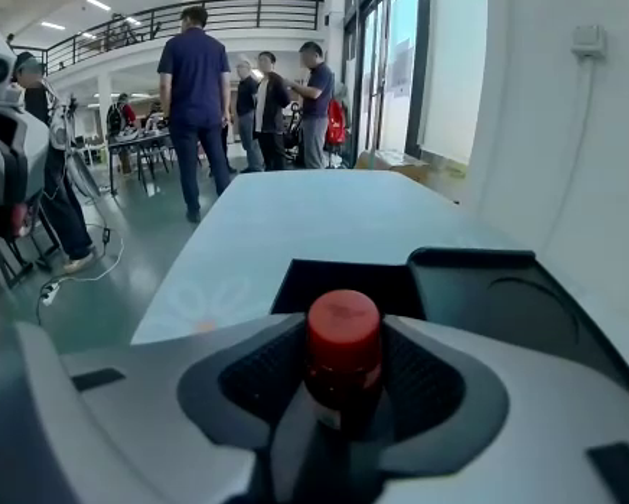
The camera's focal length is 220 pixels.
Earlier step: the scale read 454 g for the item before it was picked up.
As seen in the photo, which lies farther from the camera: the point at x=368, y=51 or the point at x=201, y=318? Answer in JSON. -> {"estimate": "point at x=368, y=51"}
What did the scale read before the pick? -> The scale read 454 g.
Estimate depth: the small bottle at x=345, y=334. Give it in inches. Roughly is fine. Answer in JSON. -> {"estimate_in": 3}
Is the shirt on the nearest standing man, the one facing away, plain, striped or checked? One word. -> Plain
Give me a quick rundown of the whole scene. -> A gripper is holding a dark, red-capped bottle over a pale table with a black tray on it. Behind the table is a large indoor space with several people standing around, other tables and an upper level with a railing. There are cables on the floor to the left and a white wall with glass doors to the right.
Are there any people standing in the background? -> Yes, several.
